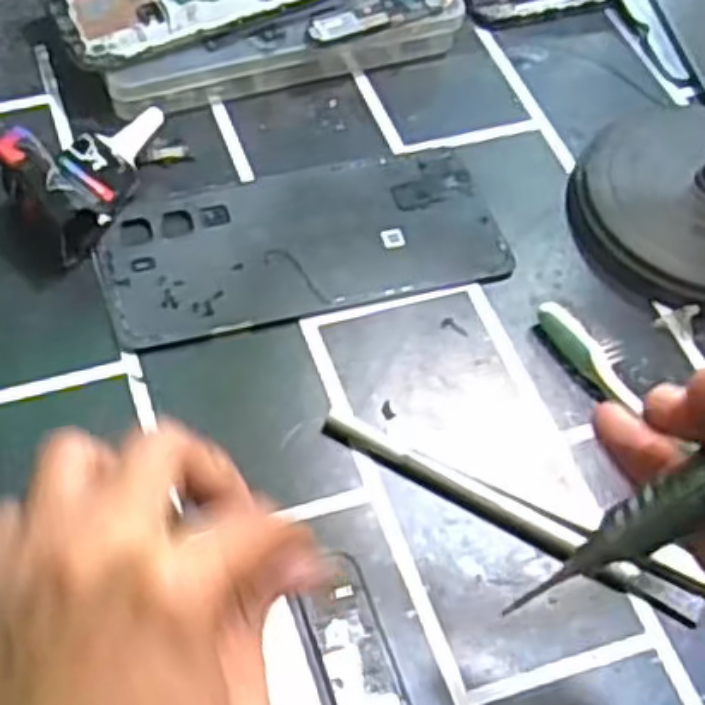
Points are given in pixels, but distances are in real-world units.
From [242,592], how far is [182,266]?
0.168 m

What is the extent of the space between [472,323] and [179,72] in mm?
172

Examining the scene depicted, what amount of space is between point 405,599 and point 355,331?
0.107m

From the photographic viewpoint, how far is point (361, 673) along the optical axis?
0.317 m

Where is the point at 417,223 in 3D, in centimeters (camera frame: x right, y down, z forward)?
(2.7, -5.4, 42.8)

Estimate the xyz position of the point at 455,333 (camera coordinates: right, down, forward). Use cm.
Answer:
(4.0, -0.8, 40.3)

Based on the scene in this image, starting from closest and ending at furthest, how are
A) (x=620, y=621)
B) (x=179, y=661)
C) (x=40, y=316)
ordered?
1. (x=179, y=661)
2. (x=620, y=621)
3. (x=40, y=316)

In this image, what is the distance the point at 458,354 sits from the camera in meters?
0.397

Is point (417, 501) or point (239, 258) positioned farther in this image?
point (239, 258)

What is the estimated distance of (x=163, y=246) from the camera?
1.328 ft

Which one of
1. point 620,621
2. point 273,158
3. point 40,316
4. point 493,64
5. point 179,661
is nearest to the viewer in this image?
point 179,661

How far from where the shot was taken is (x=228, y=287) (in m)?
0.396

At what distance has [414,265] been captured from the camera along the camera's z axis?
0.416 m

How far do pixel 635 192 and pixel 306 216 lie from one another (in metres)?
0.137

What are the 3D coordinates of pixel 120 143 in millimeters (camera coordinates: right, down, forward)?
(-97, -88, 414)

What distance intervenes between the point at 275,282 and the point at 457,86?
0.486 ft

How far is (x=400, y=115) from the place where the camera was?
0.463 meters

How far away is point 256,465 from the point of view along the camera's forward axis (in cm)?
36.0

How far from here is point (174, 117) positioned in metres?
0.449

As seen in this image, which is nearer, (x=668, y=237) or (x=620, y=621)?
(x=620, y=621)

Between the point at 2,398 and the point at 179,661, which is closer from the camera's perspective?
the point at 179,661

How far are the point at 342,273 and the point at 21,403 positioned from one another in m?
0.136

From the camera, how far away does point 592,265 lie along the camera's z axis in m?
0.429
